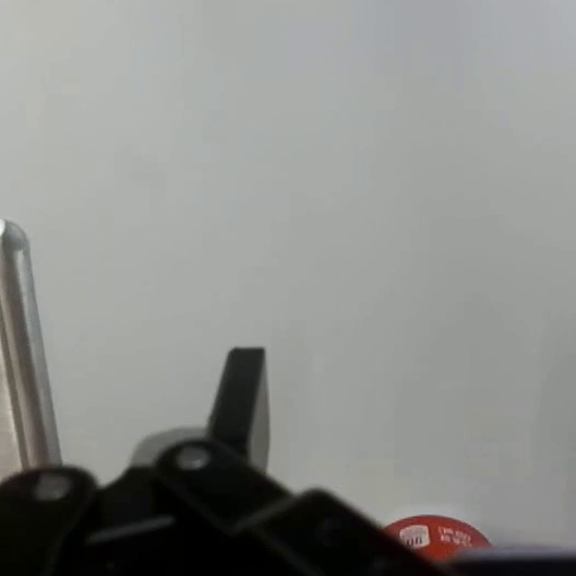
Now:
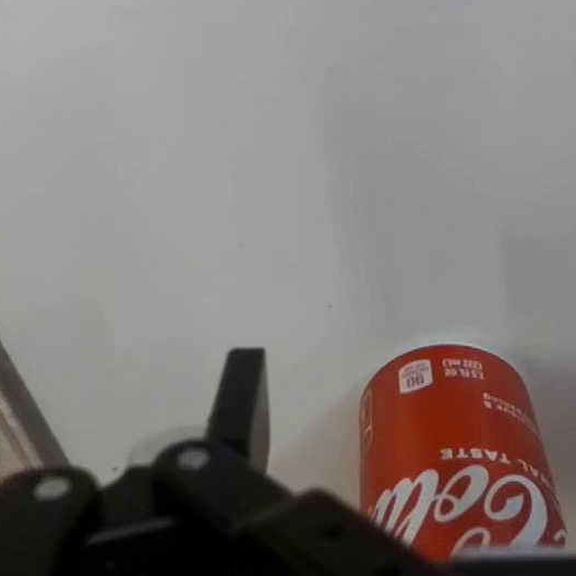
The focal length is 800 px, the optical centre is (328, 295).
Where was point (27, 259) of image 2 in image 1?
[104, 379]
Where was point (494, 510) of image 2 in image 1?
out of view
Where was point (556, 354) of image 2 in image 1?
[525, 535]
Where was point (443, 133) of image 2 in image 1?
[463, 334]
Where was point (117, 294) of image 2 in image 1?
[169, 422]
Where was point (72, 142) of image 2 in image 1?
[173, 291]
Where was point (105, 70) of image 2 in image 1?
[216, 242]
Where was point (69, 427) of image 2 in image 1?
hidden
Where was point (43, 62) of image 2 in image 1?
[171, 228]
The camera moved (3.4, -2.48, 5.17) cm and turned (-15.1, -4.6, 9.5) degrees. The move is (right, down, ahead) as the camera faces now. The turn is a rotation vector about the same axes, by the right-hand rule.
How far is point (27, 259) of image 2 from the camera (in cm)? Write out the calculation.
Match in image 1: (104, 379)
Lens distortion: small
Without the rotation = (104, 379) rotated by (15.1, 4.6, -9.5) degrees = (171, 198)
Parallax in x = 171 - 27 = 144 px
Pixels from centre = 171 - 328 = -157 px
Depth = (focal length · move right - pixels from centre · move ahead) / parallax = (800 · 3.4 - (-157) · 5.17) / 144 = (2720 - (-811.69)) / 144 = 3531.69 / 144 = 24.5 cm
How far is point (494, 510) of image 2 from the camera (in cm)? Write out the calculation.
Match in image 1: out of view, so can't triangulate
Depth by eye ≈ 20.4 cm
